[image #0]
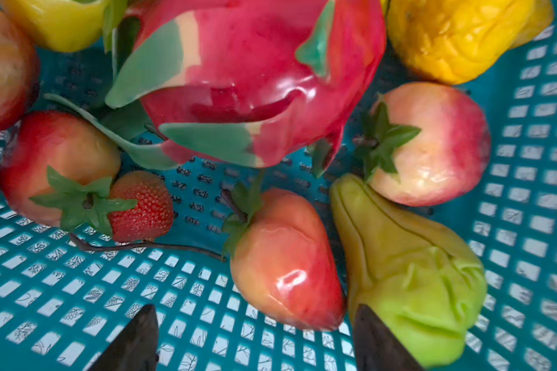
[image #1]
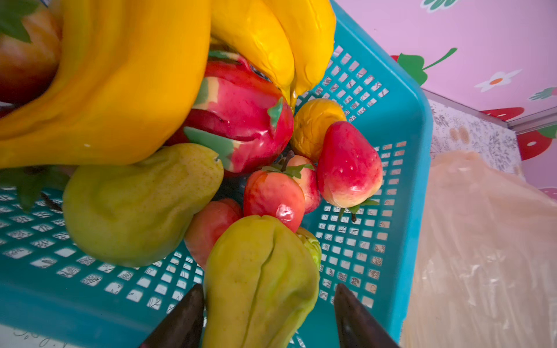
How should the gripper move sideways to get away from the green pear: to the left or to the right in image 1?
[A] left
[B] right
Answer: [B] right
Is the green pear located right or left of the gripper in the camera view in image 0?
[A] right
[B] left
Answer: [A] right
